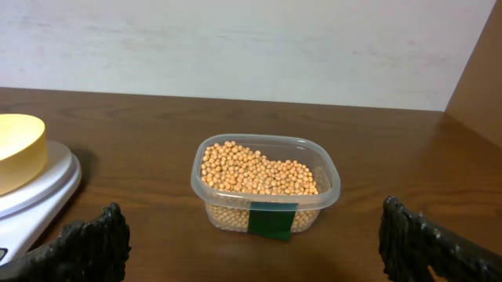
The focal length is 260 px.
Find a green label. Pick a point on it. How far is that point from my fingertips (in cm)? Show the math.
Where the fingertips would meet: pixel (247, 233), depth ≈ 9.5 cm
Green label: pixel (274, 219), depth ≈ 26.7 cm
Ahead = object depth - fingertip depth = 26.7 - 9.5 = 17.2 cm
Right of the fingertips ≈ 2.7 cm
Down from the fingertips ≈ 4.9 cm
Straight-line distance = √(ahead² + right² + down²) = √(17.2² + 2.7² + 4.9²) = 18.1 cm
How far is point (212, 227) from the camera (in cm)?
29.7
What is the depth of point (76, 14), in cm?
51.0
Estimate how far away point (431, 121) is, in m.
0.602
